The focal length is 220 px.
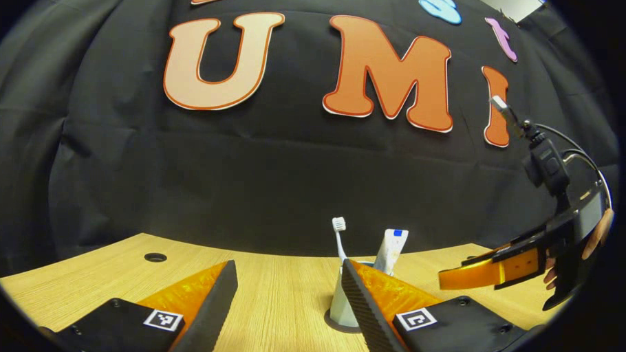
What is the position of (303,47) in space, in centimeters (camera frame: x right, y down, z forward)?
(-1.5, -34.6, 43.9)

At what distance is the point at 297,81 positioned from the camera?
453 mm

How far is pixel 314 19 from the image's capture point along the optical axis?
0.429m

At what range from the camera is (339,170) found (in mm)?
515

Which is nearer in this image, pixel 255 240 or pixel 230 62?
pixel 230 62

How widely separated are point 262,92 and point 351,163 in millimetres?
279

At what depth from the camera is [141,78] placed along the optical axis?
1.302 ft

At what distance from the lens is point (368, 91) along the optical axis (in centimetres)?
47.6

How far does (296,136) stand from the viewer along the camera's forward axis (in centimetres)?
48.2

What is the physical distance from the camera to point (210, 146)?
46.1 centimetres

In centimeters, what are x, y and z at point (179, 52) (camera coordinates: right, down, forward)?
(-32.8, -35.8, 39.9)

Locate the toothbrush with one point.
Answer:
[338, 227]

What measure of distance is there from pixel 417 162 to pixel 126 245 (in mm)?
820

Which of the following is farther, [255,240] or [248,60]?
[255,240]

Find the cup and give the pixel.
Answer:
(339,310)

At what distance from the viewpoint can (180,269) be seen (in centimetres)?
38.7

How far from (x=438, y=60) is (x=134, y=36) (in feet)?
2.964

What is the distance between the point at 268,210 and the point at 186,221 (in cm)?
22.5
